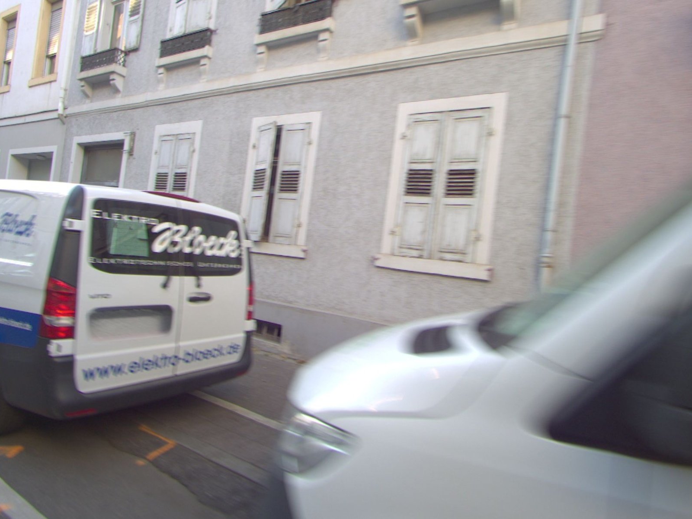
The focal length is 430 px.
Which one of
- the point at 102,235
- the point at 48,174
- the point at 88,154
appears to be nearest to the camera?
the point at 102,235

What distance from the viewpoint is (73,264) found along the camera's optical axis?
9.05 ft

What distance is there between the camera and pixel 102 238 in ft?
9.43

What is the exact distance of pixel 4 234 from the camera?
3.12 meters

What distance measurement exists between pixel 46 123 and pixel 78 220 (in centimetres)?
1012

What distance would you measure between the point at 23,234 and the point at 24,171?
11.3 meters

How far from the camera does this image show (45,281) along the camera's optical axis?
8.95ft

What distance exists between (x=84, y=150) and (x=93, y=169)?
1.47 ft

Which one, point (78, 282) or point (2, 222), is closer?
point (78, 282)

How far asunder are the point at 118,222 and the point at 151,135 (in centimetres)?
632

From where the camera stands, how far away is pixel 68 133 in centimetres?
1014

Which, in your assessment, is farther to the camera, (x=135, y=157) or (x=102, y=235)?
(x=135, y=157)

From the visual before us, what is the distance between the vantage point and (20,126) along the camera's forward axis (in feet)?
37.6

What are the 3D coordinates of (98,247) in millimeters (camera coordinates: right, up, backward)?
(-1675, 73, -2917)

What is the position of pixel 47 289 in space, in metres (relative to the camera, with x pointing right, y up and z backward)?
(-1.87, -0.18, -2.69)

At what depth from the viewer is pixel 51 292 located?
8.73 feet

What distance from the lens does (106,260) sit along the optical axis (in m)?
2.89

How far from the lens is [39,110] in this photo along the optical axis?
11011mm

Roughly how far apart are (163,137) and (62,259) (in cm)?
615

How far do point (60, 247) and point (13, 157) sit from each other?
461 inches

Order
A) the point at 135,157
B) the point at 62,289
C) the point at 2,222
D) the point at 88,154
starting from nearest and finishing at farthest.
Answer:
the point at 62,289
the point at 2,222
the point at 135,157
the point at 88,154

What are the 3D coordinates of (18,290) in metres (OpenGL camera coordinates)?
(-2.16, -0.20, -2.84)

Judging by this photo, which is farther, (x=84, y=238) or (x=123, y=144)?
(x=123, y=144)
